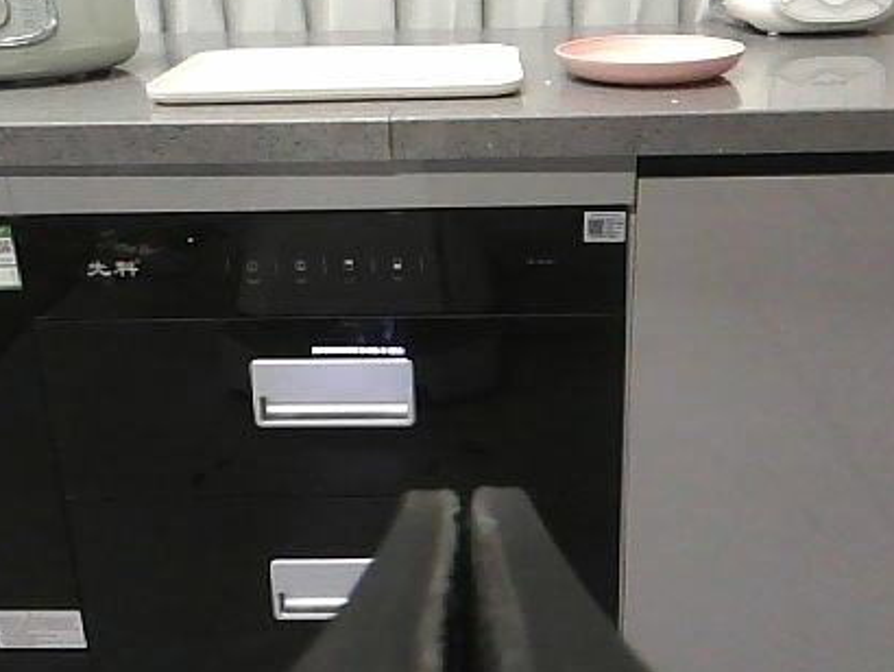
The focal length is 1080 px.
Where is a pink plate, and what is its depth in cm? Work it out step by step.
Location: (653, 66)
Edges: (563, 60), (738, 60)
Size in the image = 738 − 563 = 175 px
True size ≈ 17.2 cm
Distance from the camera = focal length × true size ÷ size in the image = 1080 × 17.2 ÷ 175 = 106.1 cm
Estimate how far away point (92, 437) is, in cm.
112.4
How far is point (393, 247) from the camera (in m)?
1.04
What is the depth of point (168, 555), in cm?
117.6
